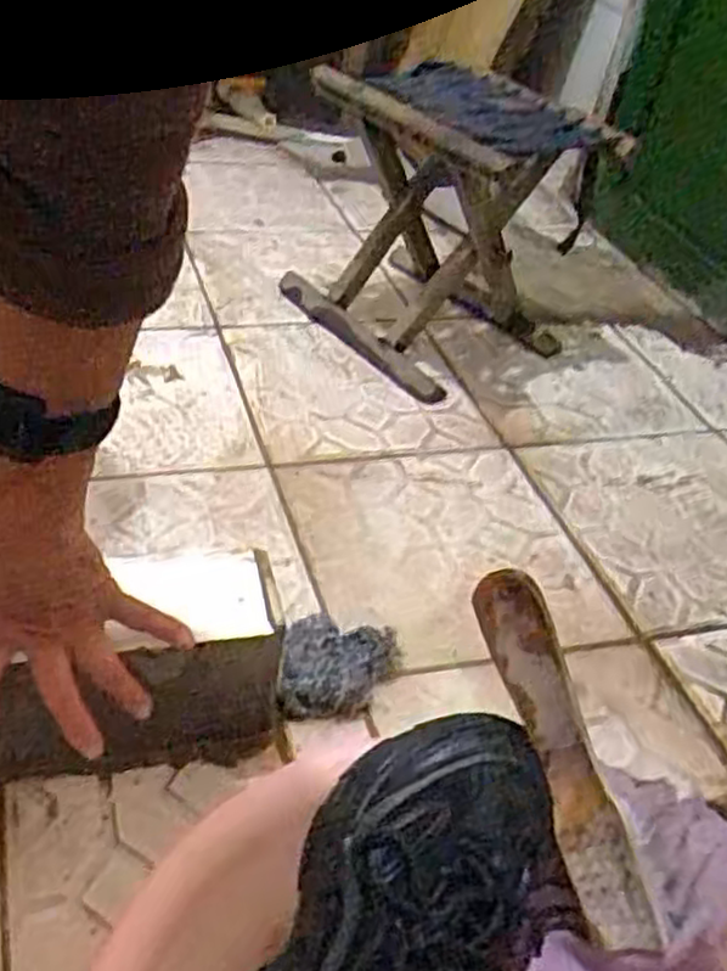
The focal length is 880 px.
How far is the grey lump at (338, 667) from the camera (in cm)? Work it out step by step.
Edges: (279, 665), (399, 665)
Real span ≈ 8.9 cm
Apparent span = 399 − 279 = 120 px
Distance = focal length × real span / apparent span = 880 × 8.9 / 120 = 65.3 cm
